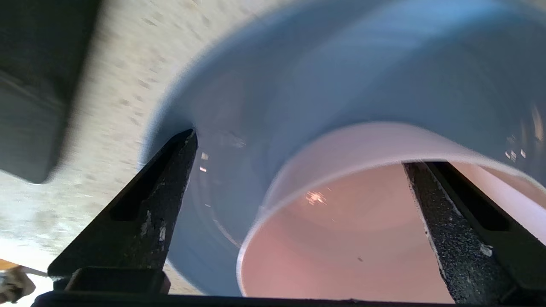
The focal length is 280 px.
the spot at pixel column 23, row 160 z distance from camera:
0.143 meters
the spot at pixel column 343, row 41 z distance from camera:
0.113 meters
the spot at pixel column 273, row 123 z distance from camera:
0.134 meters
